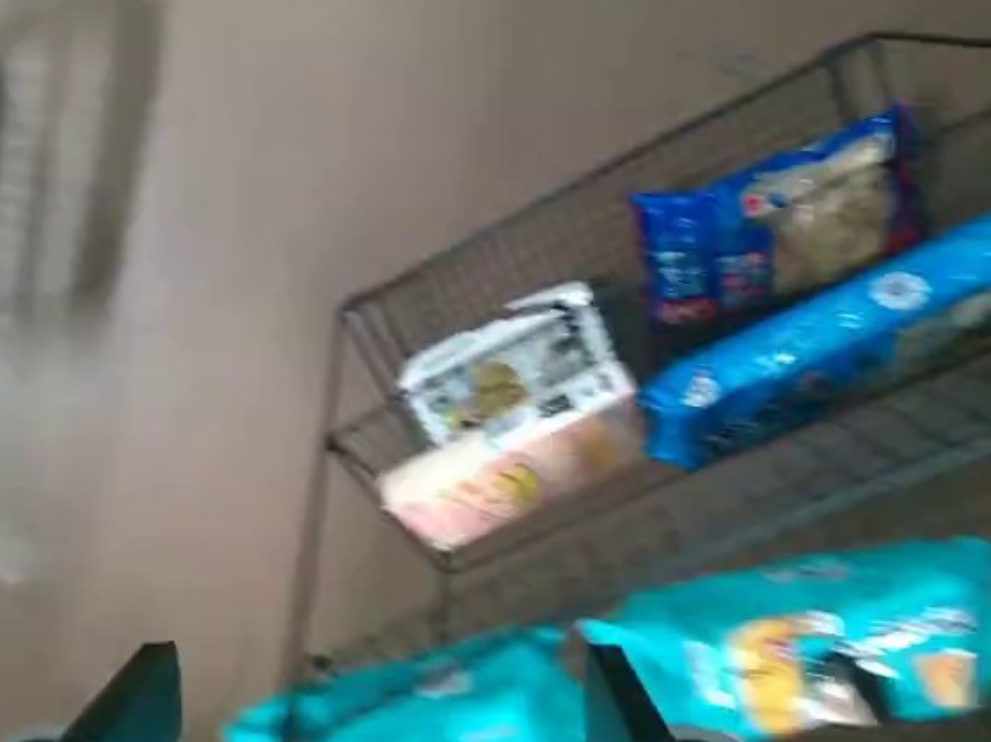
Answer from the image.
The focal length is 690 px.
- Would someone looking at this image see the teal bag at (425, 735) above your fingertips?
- No.
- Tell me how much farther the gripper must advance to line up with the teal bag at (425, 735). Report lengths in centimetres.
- Along the gripper's pointing direction, the teal bag at (425, 735) lies ahead of the fingertips by 6.3 centimetres.
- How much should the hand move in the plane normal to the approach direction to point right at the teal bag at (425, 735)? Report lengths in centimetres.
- The alignment correction needed for the teal bag at (425, 735) in the end effector's frame is 0.8 centimetres right and 6.1 centimetres down.
